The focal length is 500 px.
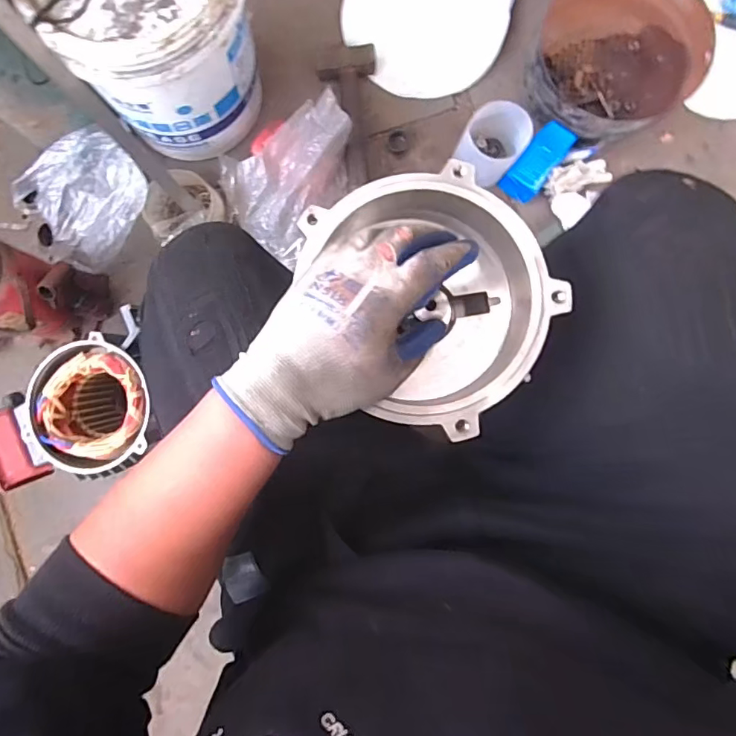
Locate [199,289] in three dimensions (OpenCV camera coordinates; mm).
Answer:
(-160, -76, 448)

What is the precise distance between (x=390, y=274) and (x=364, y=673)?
21.2cm

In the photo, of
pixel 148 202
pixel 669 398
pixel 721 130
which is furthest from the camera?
pixel 721 130

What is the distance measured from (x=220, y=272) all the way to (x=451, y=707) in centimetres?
37.0

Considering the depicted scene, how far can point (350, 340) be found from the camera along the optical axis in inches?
12.10

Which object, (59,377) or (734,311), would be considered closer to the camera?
(734,311)

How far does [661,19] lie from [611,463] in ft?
2.512

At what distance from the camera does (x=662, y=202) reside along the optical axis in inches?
17.49

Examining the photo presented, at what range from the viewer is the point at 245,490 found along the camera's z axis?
1.031 feet

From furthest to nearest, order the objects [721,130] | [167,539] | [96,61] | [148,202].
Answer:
[721,130]
[148,202]
[96,61]
[167,539]

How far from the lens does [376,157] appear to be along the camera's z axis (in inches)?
32.35

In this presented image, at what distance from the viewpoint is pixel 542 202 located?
83.8cm

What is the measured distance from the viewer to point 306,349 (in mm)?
307

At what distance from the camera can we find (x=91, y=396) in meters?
0.655

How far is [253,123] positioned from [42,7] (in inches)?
13.79

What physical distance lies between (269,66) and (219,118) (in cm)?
17.8

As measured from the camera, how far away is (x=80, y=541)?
30.7 centimetres

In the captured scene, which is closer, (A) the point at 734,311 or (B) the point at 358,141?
(A) the point at 734,311

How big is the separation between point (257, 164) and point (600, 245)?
53.8 centimetres

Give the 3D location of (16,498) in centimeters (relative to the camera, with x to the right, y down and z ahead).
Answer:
(-59.1, 21.5, 80.1)

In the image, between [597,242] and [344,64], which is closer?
[597,242]

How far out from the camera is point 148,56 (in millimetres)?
519

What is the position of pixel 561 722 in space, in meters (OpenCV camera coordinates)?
(0.073, 0.136, 0.221)
